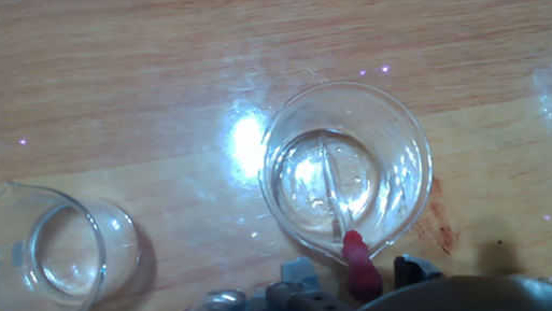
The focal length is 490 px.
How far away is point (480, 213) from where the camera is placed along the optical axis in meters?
0.322

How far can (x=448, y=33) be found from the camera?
0.334 metres

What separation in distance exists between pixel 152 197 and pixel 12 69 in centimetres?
13.0

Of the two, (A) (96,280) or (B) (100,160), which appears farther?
(B) (100,160)

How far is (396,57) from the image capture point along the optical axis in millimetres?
332

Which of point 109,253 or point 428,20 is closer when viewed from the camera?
point 109,253

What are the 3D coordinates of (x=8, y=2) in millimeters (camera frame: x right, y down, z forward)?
(-185, -105, 336)

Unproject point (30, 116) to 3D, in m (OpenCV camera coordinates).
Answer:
(-0.165, -0.026, 0.327)

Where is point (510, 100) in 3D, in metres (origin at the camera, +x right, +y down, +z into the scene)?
(0.157, -0.037, 0.330)

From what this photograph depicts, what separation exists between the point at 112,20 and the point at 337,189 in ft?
0.628

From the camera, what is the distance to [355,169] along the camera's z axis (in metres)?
0.322

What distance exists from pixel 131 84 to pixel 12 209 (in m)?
0.112

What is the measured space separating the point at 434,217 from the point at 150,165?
19.1 cm

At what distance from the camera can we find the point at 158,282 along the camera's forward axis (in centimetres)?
31.6

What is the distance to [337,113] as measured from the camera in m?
0.324

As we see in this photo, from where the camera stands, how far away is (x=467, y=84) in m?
0.331

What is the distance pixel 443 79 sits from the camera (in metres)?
0.331

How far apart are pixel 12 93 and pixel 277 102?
0.587ft

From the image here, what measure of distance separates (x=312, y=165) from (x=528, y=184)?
5.61 inches

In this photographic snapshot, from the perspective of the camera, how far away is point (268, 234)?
320 mm

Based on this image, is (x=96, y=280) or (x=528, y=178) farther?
(x=528, y=178)
